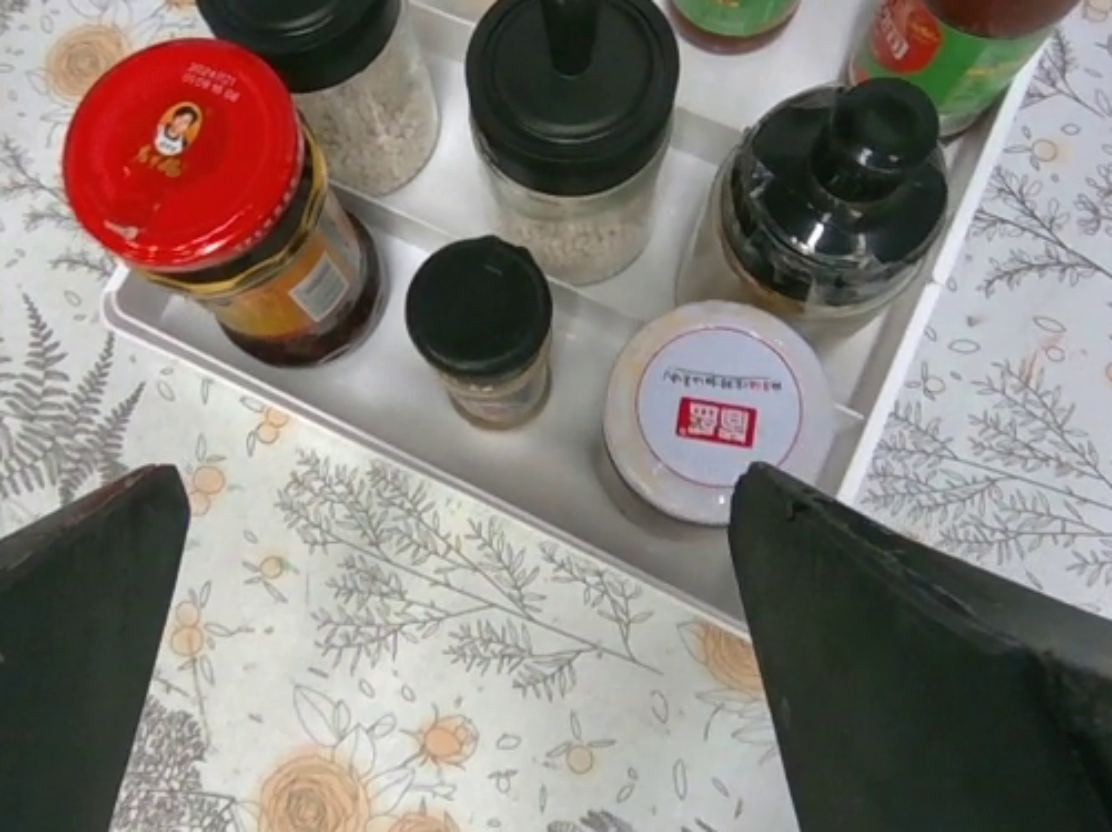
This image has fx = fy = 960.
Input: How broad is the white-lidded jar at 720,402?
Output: Roughly 6.1 centimeters
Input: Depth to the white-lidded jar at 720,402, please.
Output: Roughly 26.0 centimeters
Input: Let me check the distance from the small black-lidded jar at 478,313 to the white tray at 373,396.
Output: Roughly 11.7 centimeters
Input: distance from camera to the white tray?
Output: Roughly 37.3 centimeters
